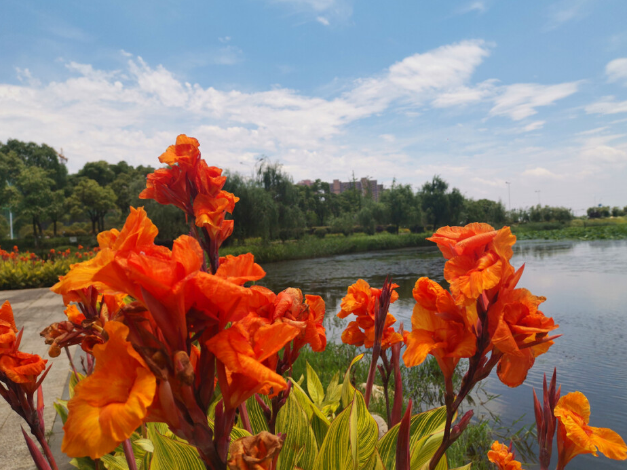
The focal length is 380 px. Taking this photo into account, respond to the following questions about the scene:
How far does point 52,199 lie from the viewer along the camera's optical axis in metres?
21.7

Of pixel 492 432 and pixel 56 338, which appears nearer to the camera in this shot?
pixel 56 338

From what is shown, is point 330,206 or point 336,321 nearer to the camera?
point 336,321

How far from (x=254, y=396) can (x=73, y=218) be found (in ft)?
107

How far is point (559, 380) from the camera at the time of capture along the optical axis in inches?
184

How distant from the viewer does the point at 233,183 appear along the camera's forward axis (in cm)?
1902

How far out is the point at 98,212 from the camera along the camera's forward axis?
27.9 m

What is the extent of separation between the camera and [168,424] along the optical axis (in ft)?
1.67

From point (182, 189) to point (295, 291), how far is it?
63 centimetres

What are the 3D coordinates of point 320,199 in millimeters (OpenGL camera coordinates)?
(855, 4255, -45715)

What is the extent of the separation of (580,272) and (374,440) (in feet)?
47.3

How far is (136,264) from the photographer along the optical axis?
471mm

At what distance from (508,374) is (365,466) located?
0.44 meters

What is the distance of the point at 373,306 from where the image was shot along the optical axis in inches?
52.1

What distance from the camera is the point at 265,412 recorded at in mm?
955

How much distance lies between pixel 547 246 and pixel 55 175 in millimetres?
37707

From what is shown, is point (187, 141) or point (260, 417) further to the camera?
point (260, 417)

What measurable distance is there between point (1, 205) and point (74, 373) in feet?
87.6

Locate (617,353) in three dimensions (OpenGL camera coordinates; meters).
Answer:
(4.43, -1.72, -5.56)

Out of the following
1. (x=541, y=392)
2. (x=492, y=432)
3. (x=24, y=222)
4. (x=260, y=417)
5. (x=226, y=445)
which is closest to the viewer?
(x=226, y=445)

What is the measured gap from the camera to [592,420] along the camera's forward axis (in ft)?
12.1

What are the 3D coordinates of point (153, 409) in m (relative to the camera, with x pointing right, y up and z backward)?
(-0.21, -0.23, -0.49)

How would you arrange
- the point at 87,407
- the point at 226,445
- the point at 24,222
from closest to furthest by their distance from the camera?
the point at 87,407 → the point at 226,445 → the point at 24,222
